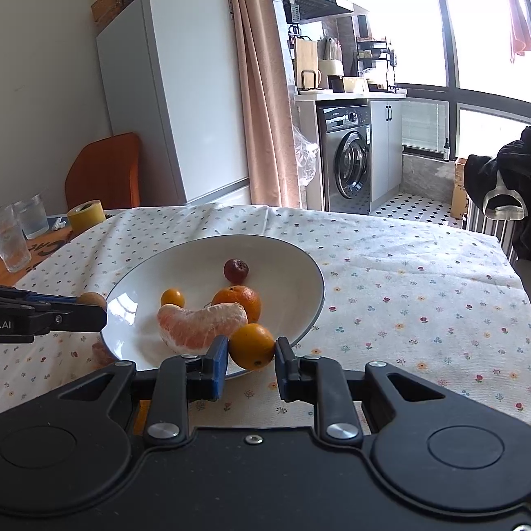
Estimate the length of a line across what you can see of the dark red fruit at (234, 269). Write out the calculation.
Real span ≈ 2.6 cm
Edge pixels: (225, 263), (245, 278)
Apparent span = √((245 - 225)² + (278 - 263)²) = 25 px
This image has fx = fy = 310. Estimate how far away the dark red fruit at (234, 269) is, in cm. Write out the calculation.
Depth = focal length · real span / apparent span = 310 · 2.6 / 25 = 32.2 cm
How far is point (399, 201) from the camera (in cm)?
228.3
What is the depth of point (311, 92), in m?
1.372
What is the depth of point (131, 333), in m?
0.260
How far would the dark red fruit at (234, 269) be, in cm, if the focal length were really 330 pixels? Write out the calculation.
Depth = focal length · real span / apparent span = 330 · 2.6 / 25 = 34.3 cm
